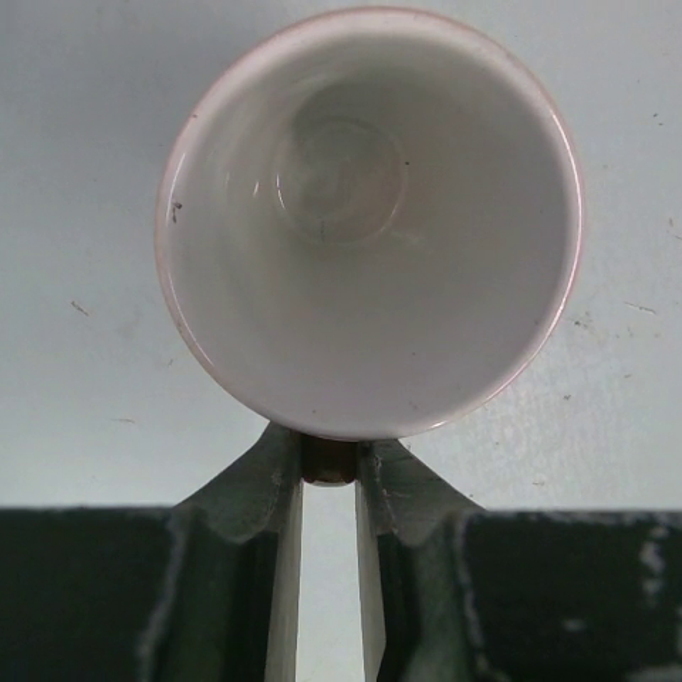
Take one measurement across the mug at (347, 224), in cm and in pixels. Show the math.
Actual size: about 7.0 cm
Edge pixels: (157, 224), (581, 224)
Size in the image = 581 - 157 = 424 px
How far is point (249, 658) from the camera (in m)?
0.064
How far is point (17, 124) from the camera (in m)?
0.158
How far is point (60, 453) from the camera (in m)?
0.190
